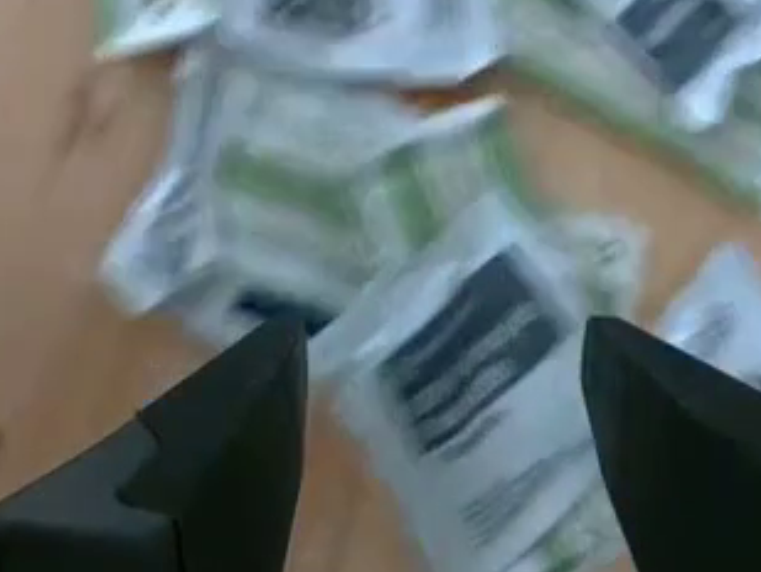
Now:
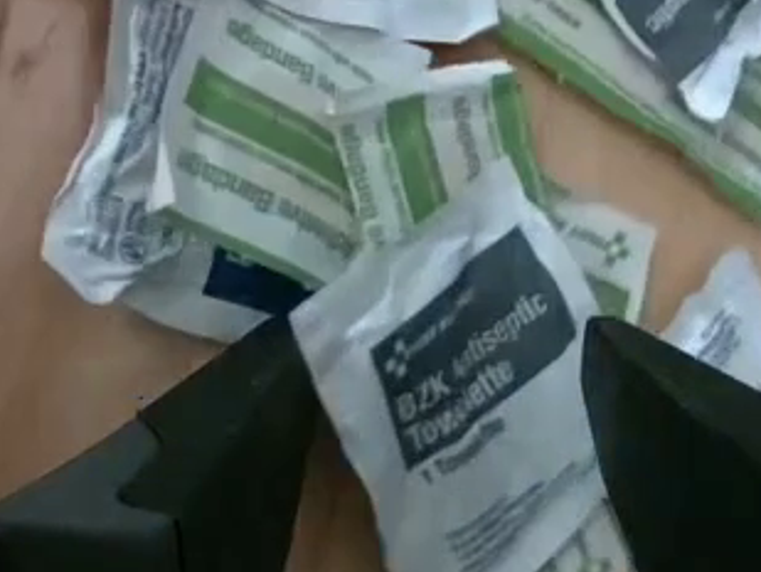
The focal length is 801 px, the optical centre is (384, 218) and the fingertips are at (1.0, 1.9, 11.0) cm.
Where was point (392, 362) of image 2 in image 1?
[402, 369]
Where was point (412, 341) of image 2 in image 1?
[419, 351]
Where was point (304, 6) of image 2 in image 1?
[318, 71]
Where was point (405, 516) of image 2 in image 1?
[420, 495]
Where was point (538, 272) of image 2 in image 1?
[529, 283]
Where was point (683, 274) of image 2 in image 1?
[675, 270]
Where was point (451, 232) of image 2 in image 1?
[447, 259]
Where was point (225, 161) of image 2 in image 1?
[254, 212]
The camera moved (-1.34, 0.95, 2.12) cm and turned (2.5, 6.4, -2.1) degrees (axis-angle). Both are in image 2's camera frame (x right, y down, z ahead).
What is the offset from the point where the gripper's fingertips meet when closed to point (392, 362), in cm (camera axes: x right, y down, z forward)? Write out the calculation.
In image 1: (402, 369)
Lens distortion: small
With the camera's turn undone = (402, 369) rotated by (-2.5, -6.4, 2.1) degrees = (306, 405)
Disparity in x = 306 - 392 = -86 px
Pixels from centre = 306 - 384 = -78 px
Depth = (focal length · move right - pixels from centre · move ahead) / disparity = (801 · (-1.34) - (-78) · 2.12) / (-86) = (-1073.34 - (-165.36)) / (-86) = -907.98 / (-86) = 10.6 cm
Right of the camera = (x - centre x) · depth / focal length = (392 - 384) · 10.6 / 801 = 0.1 cm
Down from the camera = (y - centre y) · depth / focal length = (362 - 218) · 10.6 / 801 = 1.9 cm
Offset = (right, down, depth) - fingertips = (0.1, 1.9, 10.6) - (1.0, 1.9, 11.0) = (-0.9, 0.0, -0.4) cm
Between the fingers? yes
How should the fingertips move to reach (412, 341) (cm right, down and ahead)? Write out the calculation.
In image 1: (419, 351)
Lens distortion: small
With the camera's turn undone = (419, 351) rotated by (-2.5, -6.4, 2.1) degrees = (324, 387)
Disparity in x = 324 - 412 = -88 px
Pixels from centre = 324 - 384 = -60 px
Depth = (focal length · move right - pixels from centre · move ahead) / disparity = (801 · (-1.34) - (-60) · 2.12) / (-88) = (-1073.34 - (-127.2)) / (-88) = -946.14 / (-88) = 10.8 cm
Right of the camera = (x - centre x) · depth / focal length = (412 - 384) · 10.8 / 801 = 0.4 cm
Down from the camera = (y - centre y) · depth / focal length = (341 - 218) · 10.8 / 801 = 1.7 cm
Offset = (right, down, depth) - fingertips = (0.4, 1.7, 10.8) - (1.0, 1.9, 11.0) = (-0.6, -0.2, -0.2) cm
Between the fingers? yes
